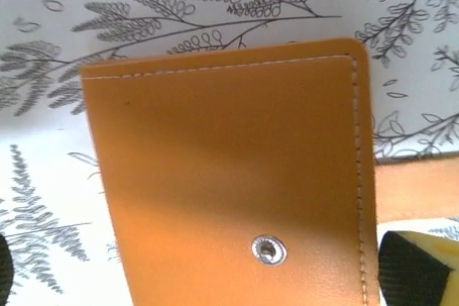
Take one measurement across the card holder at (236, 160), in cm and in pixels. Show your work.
Physical span ≈ 7.2 cm
Opposite edges: (112, 218), (374, 192)
Span in the image = √((374 − 112)² + (218 − 192)²) = 263 px
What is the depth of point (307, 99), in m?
0.087
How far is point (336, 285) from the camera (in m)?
0.098
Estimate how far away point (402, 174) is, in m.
0.122
